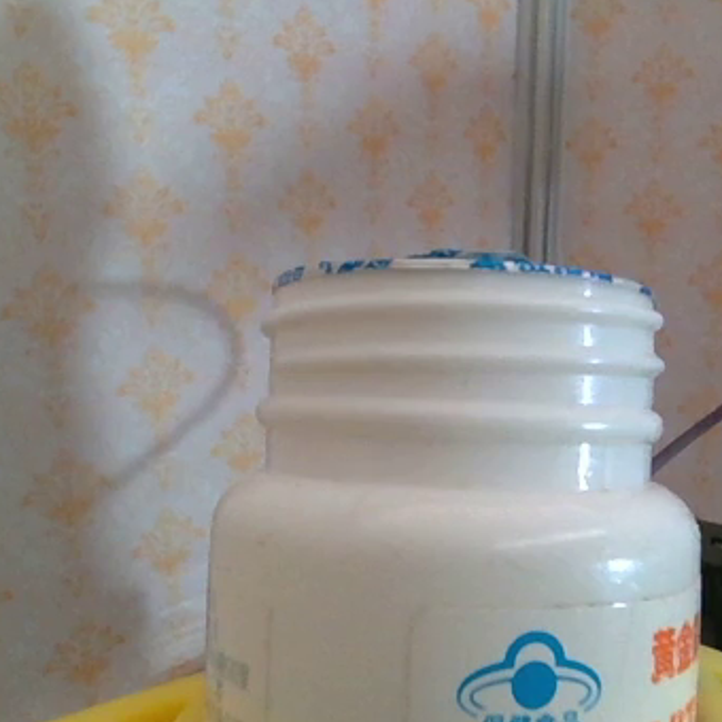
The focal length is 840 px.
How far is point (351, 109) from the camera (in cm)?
69.1
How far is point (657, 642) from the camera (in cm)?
6.4
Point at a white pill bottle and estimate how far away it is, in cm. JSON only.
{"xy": [455, 589], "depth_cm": 5.8}
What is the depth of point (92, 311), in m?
0.559
